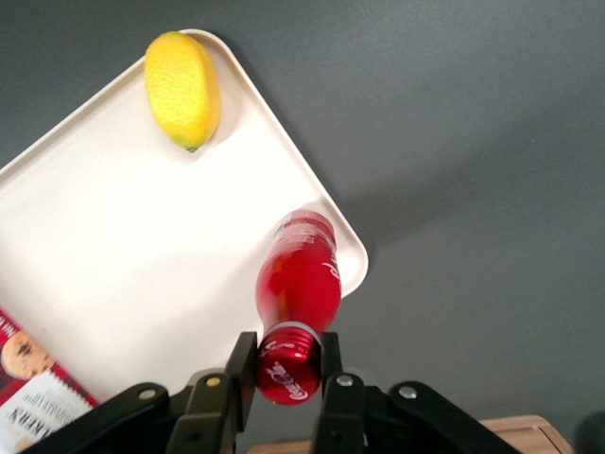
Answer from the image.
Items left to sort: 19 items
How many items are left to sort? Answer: 19 items
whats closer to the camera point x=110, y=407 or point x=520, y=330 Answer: Point x=110, y=407
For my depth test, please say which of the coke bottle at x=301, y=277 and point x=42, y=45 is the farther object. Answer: Point x=42, y=45
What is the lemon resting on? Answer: the white tray
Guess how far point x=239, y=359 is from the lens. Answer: Roughly 12.8 centimeters
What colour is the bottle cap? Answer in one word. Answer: Red
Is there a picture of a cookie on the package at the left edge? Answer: Yes, there is.
